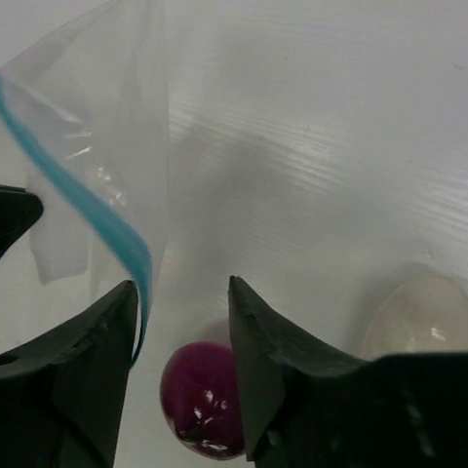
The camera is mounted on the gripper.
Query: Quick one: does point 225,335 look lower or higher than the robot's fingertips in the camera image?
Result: lower
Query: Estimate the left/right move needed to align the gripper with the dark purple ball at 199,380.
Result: 0.3 inches right
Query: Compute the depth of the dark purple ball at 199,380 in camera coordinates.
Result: approximately 9.5 inches
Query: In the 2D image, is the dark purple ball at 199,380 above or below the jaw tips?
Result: below
